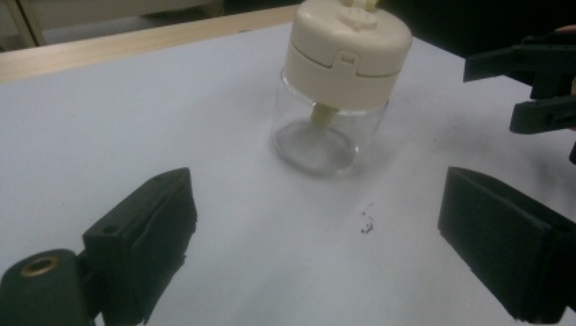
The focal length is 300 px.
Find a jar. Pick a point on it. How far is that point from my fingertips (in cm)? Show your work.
Where the fingertips would meet: pixel (313, 182), depth ≈ 11.4 cm
Jar: pixel (340, 82), depth ≈ 17.9 cm
Forward = object depth − fingertip depth = 17.9 − 11.4 = 6.5 cm
Right of the fingertips ≈ 2.2 cm
Down from the fingertips ≈ -5.7 cm
Total distance = √(forward² + right² + down²) = √(6.5² + 2.2² + (-5.7)²) = 8.9 cm
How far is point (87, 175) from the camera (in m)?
0.206
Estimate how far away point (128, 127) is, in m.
0.247
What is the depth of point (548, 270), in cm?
6.2
